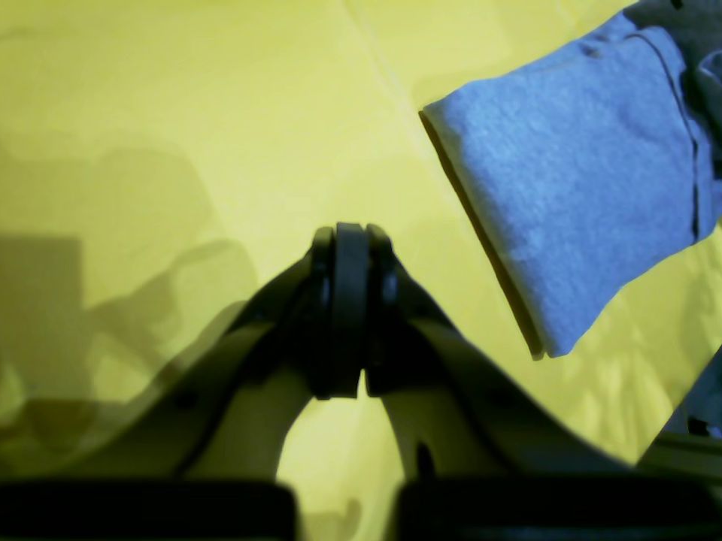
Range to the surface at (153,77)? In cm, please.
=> 17.5 centimeters
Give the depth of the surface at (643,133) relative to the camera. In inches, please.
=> 13.1 inches
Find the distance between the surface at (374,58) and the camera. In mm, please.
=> 231 millimeters
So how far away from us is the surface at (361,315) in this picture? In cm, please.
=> 9.6 centimeters
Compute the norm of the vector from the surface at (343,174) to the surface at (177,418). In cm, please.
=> 16.9 centimeters
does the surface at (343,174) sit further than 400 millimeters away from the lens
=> no
